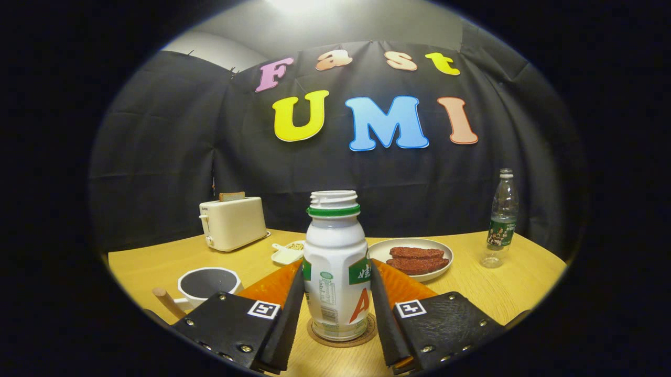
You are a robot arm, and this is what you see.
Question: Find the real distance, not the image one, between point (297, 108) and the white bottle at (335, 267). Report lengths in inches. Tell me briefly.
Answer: About 32 inches, straight-line.

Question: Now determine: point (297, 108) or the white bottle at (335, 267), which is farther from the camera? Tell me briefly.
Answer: Probably point (297, 108).

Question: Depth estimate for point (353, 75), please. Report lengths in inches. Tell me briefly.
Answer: Estimated at 24 inches.

